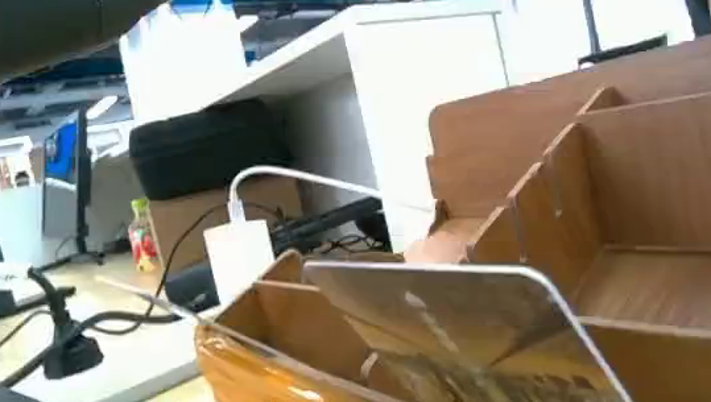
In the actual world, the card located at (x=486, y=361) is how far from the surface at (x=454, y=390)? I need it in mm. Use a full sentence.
distance from the card located at (x=486, y=361) to the surface at (x=454, y=390) is roughly 19 mm
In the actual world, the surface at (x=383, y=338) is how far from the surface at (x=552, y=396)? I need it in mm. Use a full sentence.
distance from the surface at (x=383, y=338) to the surface at (x=552, y=396) is roughly 32 mm
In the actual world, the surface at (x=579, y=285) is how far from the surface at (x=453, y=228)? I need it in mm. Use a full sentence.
distance from the surface at (x=579, y=285) to the surface at (x=453, y=228) is roughly 84 mm
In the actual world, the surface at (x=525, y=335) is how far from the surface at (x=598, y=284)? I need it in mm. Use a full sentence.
distance from the surface at (x=525, y=335) to the surface at (x=598, y=284) is roughly 139 mm
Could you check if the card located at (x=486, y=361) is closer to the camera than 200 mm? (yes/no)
yes
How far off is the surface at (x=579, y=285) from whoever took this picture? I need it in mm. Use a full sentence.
The range from the camera to the surface at (x=579, y=285) is 203 mm.
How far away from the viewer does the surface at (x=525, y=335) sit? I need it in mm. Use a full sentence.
The estimated depth of the surface at (x=525, y=335) from the camera is 75 mm.
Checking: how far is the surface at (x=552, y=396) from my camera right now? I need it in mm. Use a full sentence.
From where the picture was taken, the surface at (x=552, y=396) is about 83 mm away.
